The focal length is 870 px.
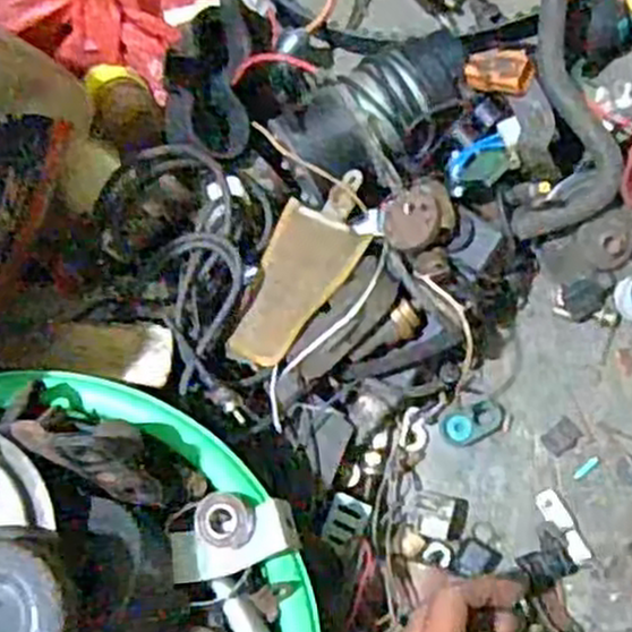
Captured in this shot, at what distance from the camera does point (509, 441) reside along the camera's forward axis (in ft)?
1.692

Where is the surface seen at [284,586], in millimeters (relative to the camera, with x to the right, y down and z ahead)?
(-15, 132, 418)

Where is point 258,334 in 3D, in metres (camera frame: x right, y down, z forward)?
(-0.031, 0.011, 0.480)

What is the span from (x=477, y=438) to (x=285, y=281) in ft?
0.484

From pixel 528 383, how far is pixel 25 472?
289 millimetres

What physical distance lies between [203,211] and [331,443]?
15.0 centimetres

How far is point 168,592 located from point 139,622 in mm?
19

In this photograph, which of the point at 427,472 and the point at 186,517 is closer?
the point at 186,517

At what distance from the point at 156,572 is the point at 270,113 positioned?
10.27 inches

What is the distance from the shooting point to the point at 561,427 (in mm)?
511

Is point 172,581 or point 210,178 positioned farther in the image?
point 210,178

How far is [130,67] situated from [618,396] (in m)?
0.347

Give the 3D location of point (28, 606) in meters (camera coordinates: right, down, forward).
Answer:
(-0.108, 0.109, 0.325)

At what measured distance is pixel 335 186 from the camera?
0.492m

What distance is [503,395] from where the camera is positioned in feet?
1.705

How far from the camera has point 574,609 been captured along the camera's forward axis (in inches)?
19.26

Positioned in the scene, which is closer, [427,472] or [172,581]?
[172,581]

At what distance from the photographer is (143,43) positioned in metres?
0.526

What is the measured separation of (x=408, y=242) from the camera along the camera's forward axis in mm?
465

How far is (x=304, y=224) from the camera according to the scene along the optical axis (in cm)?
49.2

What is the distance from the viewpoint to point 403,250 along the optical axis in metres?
0.465
